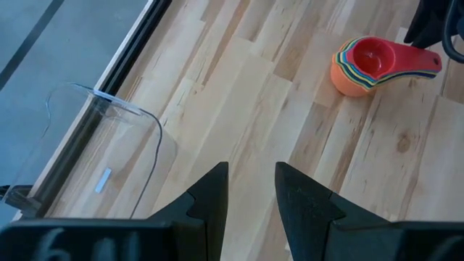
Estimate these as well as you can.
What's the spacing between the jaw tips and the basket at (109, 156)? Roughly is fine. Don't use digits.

thirty-five centimetres

